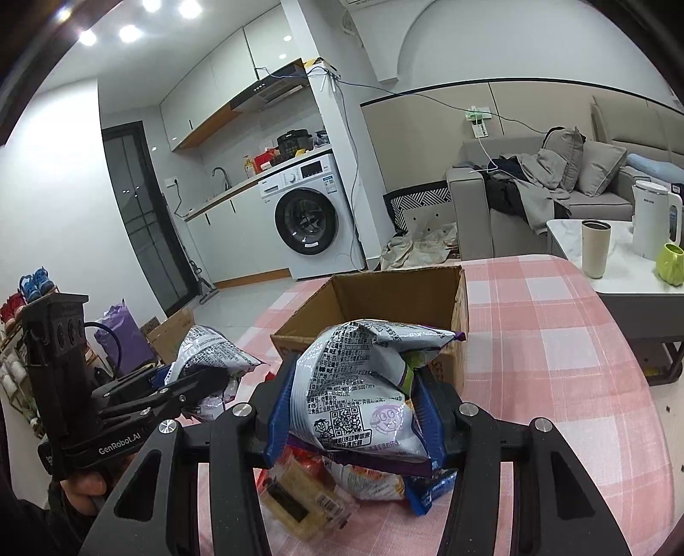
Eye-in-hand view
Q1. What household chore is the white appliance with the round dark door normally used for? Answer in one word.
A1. Laundry

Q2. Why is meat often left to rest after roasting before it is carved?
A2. Resting lets the juices settle back through the meat so less runs out when it is cut.

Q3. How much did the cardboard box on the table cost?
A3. The photo can't tell us what the box cost.

Q4. Can you measure the box near (385, 300) to the wrapped biscuit pack near (295, 501)?
A4. 0.33 metres

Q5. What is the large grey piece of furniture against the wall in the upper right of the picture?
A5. It is a sofa.

